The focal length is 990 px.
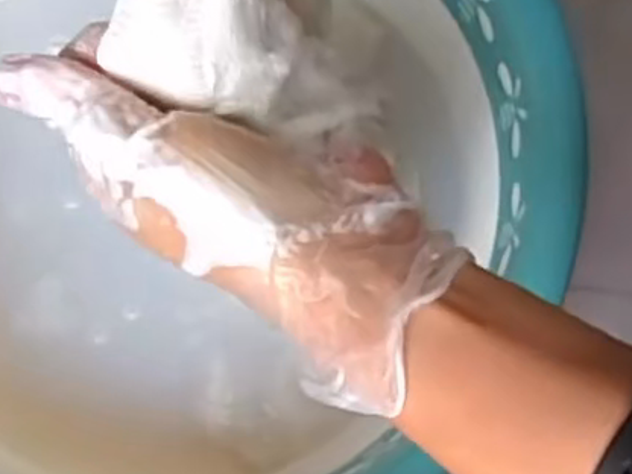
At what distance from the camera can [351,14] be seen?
0.528 metres

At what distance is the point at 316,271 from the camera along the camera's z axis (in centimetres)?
26.6

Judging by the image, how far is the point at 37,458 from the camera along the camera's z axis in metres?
0.481

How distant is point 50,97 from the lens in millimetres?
281

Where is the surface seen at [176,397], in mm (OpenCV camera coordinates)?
(-66, 77, 476)

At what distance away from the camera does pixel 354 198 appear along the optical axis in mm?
282

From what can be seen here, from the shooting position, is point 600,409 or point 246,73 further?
point 246,73

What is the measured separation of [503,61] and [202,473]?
0.237 m

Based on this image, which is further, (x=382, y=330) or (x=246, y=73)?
(x=246, y=73)

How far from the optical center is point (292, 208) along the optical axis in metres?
0.270

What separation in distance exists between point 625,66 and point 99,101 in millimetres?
762

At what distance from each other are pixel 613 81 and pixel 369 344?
0.760 metres

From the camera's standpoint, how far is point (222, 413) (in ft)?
1.551

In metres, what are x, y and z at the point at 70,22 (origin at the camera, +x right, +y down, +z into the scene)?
(-0.132, -0.116, 0.544)

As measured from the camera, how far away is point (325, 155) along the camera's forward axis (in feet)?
0.948

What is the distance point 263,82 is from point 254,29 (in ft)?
0.050

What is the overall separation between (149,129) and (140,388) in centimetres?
23.4

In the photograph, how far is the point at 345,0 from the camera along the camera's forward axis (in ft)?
1.741

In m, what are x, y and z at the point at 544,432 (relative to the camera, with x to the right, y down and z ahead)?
(0.058, 0.050, 0.247)

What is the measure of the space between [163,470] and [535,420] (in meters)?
0.262
